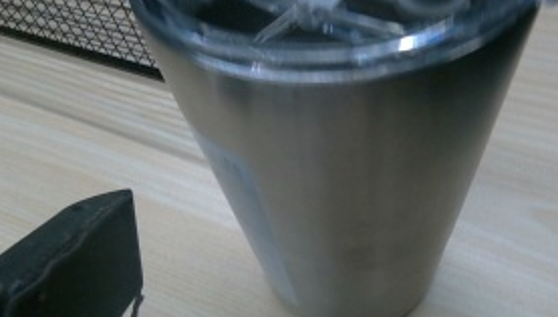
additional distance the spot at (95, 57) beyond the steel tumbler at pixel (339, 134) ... 25 centimeters
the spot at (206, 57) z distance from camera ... 8 centimeters
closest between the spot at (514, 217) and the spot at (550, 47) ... The spot at (514, 217)
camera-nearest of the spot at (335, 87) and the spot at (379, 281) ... The spot at (335, 87)
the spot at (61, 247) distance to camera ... 7 centimeters
